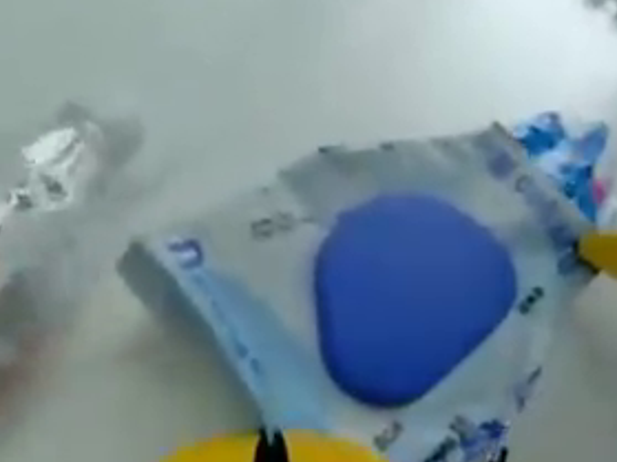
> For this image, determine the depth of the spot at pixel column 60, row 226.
About 11.8 centimeters
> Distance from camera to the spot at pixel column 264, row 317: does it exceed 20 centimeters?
No
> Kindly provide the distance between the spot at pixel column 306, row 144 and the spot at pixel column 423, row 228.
About 7.8 centimeters
